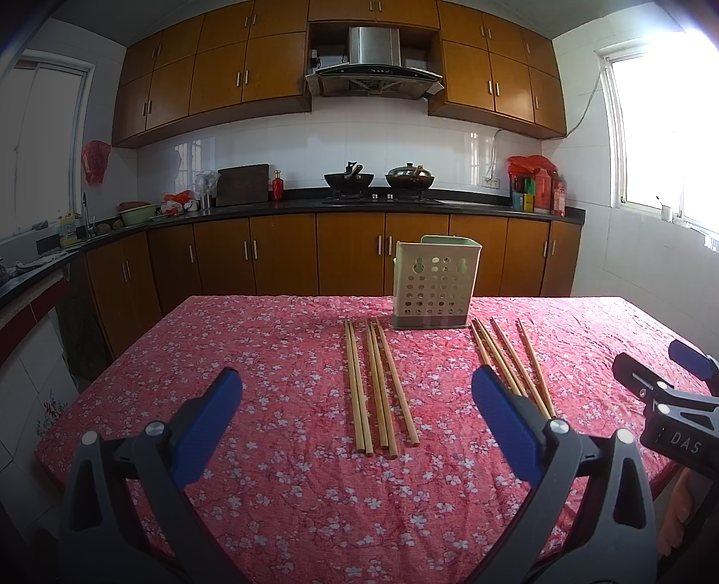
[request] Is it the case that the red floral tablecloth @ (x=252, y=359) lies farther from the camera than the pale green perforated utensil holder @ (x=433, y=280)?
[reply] No.
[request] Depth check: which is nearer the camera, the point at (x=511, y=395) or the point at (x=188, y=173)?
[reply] point at (x=511, y=395)
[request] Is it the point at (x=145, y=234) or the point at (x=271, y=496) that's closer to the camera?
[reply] point at (x=271, y=496)
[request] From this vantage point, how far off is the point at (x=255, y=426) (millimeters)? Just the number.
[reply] 238
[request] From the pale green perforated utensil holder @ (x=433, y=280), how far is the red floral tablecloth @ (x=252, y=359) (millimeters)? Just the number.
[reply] 284
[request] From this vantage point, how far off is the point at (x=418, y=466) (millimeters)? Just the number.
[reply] 199
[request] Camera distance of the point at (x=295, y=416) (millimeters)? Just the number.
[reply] 257
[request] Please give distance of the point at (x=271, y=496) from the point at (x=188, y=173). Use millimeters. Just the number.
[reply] 2321
